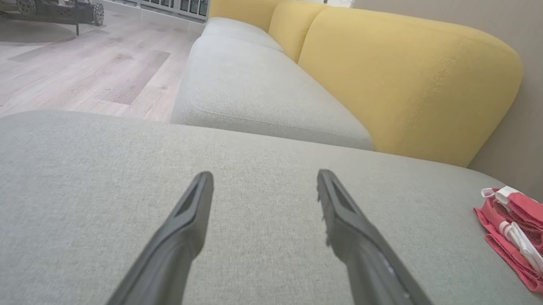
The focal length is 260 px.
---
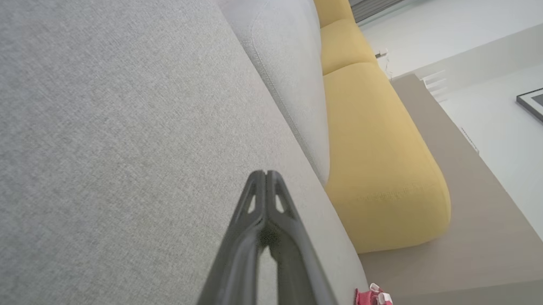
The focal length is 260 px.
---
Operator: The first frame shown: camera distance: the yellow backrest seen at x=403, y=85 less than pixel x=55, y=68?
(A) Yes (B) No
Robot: (A)
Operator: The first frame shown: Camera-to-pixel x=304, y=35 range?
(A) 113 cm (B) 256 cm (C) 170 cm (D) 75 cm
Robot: (C)
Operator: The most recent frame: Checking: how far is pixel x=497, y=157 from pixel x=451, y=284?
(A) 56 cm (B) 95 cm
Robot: (B)
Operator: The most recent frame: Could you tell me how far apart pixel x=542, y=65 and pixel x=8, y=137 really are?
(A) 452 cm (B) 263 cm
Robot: (B)
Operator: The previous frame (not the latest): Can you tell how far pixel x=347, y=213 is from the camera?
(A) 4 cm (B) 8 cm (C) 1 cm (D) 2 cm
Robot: (B)
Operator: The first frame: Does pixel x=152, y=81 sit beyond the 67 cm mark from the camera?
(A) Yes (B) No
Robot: (A)
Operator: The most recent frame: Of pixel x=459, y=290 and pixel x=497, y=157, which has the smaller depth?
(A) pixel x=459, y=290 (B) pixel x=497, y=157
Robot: (A)
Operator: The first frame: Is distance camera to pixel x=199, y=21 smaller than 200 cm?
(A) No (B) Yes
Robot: (A)
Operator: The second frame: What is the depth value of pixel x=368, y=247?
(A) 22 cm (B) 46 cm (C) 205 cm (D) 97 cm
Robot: (D)
